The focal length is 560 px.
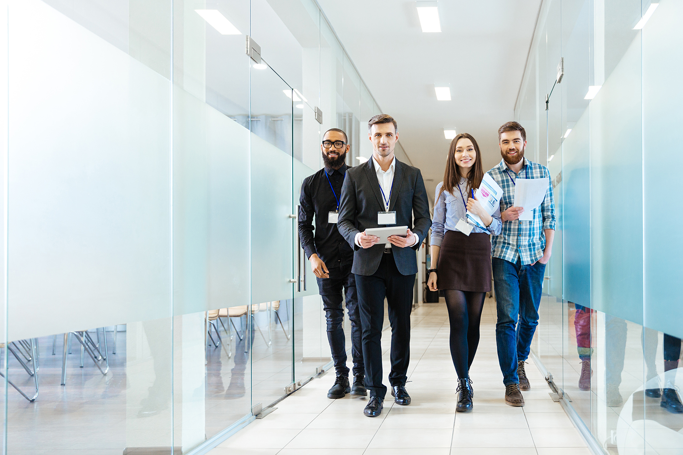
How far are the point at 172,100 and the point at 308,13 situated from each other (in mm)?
3074

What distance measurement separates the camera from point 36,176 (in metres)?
1.48

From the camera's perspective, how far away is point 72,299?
1.61 metres

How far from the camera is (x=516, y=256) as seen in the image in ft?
10.6

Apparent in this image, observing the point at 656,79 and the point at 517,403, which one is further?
the point at 517,403

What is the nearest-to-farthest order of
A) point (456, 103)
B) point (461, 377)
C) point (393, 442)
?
point (393, 442)
point (461, 377)
point (456, 103)

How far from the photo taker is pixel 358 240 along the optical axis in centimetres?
294

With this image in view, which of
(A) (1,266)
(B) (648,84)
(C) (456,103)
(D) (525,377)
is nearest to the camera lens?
(A) (1,266)

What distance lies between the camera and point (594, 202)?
2365 millimetres

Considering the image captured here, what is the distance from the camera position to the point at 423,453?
7.79 feet

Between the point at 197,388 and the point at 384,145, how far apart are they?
1611 mm

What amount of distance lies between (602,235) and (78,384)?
1.91 meters

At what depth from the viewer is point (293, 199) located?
4.07 m

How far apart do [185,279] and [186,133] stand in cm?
62

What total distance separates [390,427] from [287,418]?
1.98ft

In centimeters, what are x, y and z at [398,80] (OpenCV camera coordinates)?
(78, -203, 776)

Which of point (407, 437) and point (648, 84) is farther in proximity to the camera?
point (407, 437)

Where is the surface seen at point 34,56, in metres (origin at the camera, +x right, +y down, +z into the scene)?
(-0.81, -0.45, 1.48)

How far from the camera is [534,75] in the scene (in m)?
5.55

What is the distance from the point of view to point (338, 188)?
3.66 metres

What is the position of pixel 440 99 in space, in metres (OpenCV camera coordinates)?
(1.53, -1.96, 8.62)

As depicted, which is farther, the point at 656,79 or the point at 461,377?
the point at 461,377

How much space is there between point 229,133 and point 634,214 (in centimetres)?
190
